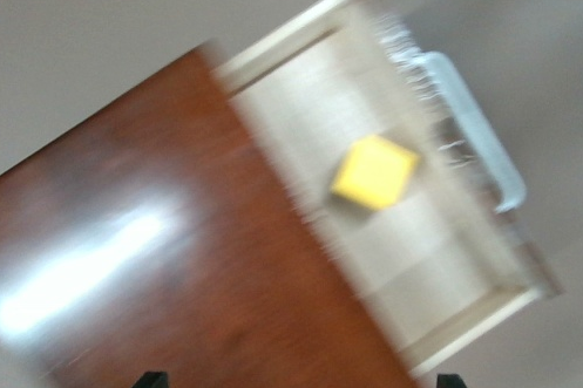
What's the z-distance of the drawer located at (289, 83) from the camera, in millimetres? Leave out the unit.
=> 500
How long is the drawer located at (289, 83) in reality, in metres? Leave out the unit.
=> 0.328
